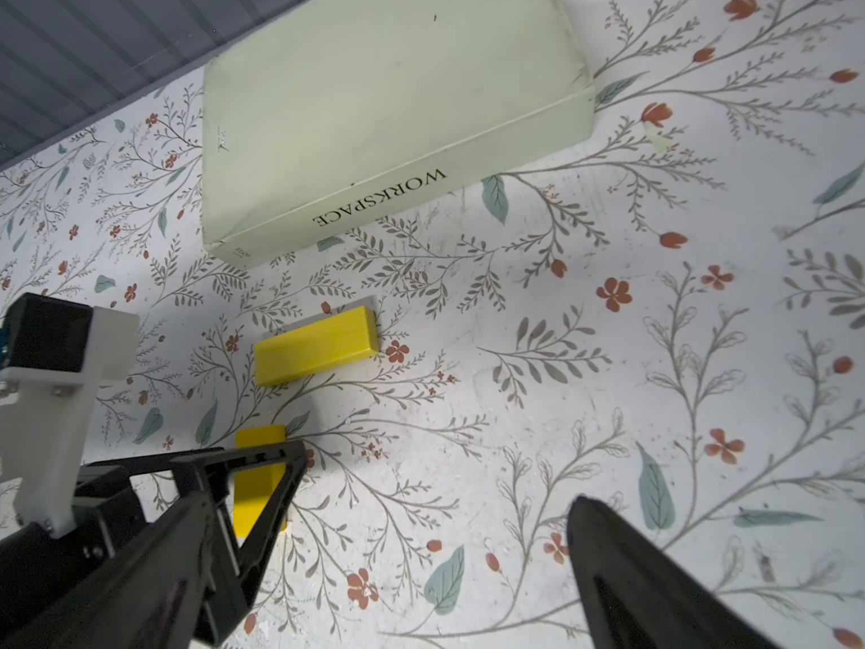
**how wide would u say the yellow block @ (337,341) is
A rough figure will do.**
around 3 cm

